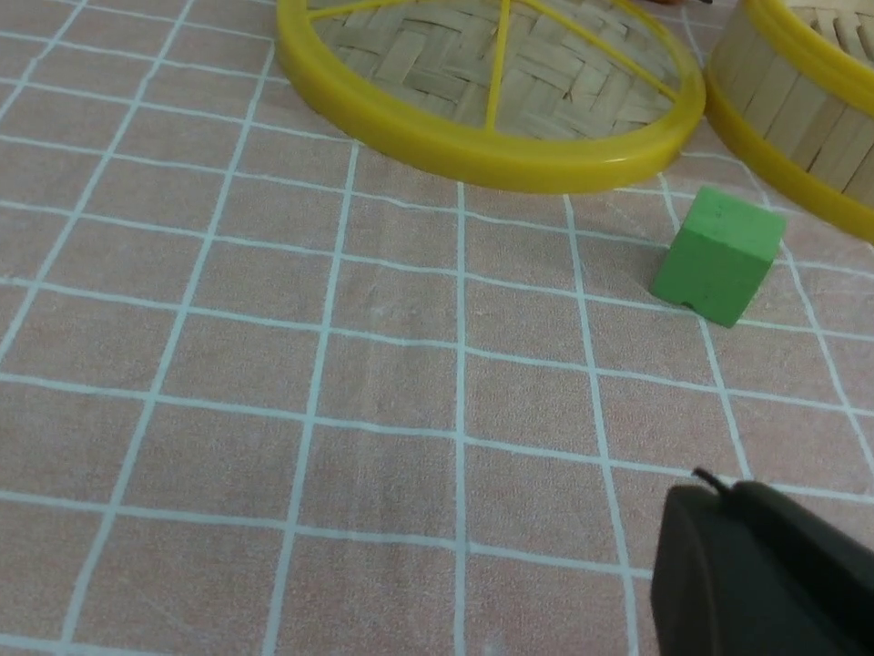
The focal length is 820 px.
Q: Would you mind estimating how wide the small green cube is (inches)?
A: 1.4
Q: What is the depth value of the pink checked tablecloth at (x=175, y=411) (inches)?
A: 9.7
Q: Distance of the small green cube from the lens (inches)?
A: 12.0
